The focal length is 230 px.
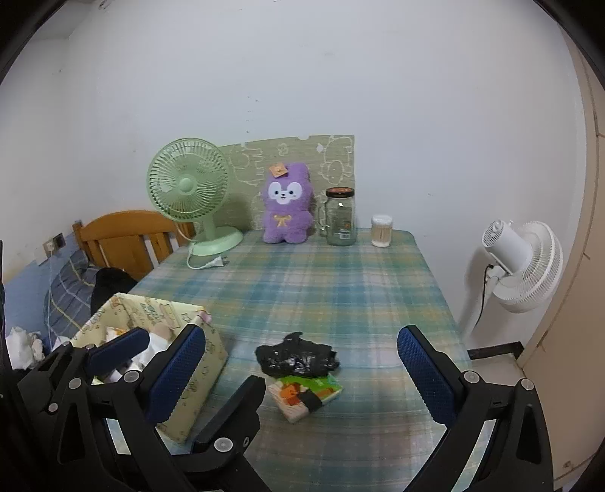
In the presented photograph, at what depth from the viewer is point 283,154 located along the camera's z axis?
0.613 metres

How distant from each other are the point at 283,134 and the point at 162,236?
58.7 cm

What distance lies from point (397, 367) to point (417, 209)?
0.506m

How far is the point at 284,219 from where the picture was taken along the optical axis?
1.946 feet

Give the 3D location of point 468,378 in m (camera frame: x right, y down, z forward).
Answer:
(0.061, 0.043, 0.060)

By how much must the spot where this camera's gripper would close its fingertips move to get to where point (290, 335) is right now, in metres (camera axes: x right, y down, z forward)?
(-0.013, 0.055, 0.148)

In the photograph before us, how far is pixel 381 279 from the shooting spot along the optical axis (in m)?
0.445

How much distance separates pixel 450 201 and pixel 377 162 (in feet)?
0.840

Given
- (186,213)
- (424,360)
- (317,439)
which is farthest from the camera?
(186,213)

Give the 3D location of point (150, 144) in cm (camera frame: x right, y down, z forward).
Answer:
(-53.6, -41.6, 63.1)

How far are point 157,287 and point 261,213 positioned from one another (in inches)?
15.06

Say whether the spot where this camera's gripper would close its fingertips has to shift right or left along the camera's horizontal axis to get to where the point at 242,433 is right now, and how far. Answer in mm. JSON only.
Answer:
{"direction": "left", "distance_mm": 25}

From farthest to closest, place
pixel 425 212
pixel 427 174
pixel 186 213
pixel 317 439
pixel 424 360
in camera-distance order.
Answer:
1. pixel 425 212
2. pixel 427 174
3. pixel 186 213
4. pixel 317 439
5. pixel 424 360

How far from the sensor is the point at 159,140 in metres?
0.623

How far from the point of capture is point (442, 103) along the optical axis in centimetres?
45.0

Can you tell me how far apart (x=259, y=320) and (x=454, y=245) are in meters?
0.651

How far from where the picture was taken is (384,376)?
0.258 m

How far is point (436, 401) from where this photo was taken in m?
0.065

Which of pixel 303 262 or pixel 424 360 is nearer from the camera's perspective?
pixel 424 360

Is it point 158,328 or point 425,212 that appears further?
point 425,212

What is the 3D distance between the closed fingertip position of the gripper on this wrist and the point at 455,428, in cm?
9.8

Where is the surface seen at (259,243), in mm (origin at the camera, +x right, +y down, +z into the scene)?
(-114, -46, 640)

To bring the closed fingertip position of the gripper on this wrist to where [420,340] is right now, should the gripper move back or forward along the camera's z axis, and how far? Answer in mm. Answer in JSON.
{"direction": "back", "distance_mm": 39}

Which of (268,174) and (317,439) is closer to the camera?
(317,439)

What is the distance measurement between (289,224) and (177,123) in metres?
0.518

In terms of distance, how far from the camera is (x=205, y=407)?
0.232 meters

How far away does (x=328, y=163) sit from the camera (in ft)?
1.986
